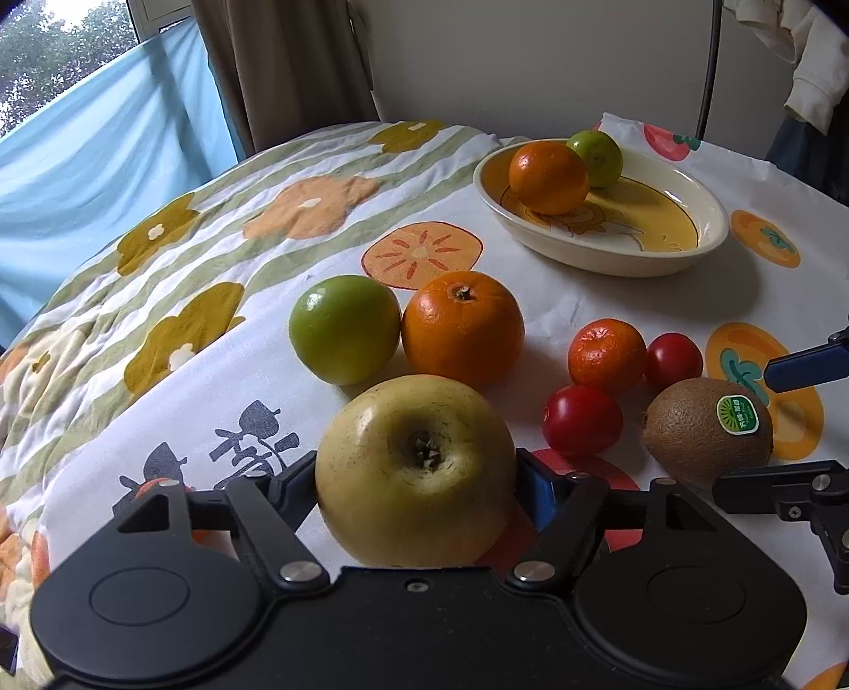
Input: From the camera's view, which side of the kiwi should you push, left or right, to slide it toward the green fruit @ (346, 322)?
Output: right
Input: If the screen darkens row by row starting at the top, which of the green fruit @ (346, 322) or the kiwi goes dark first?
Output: the green fruit
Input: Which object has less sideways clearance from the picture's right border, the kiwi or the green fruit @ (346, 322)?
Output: the kiwi
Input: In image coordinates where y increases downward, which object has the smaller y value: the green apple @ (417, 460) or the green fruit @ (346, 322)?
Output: the green fruit
